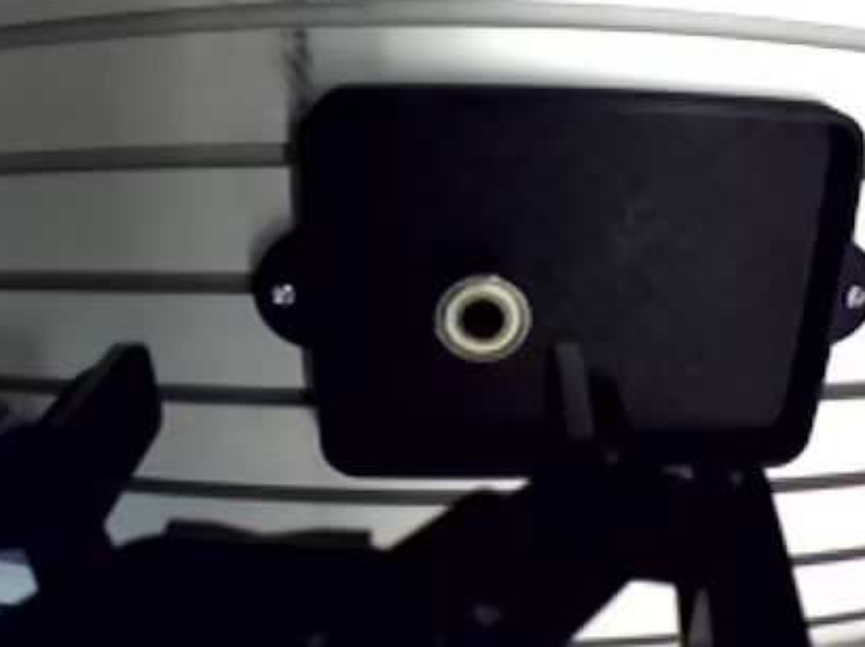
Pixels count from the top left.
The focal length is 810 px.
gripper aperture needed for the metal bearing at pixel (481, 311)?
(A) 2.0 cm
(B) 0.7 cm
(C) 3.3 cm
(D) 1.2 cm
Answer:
(C) 3.3 cm
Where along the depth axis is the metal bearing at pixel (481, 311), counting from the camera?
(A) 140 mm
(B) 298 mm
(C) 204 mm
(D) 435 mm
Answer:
(B) 298 mm
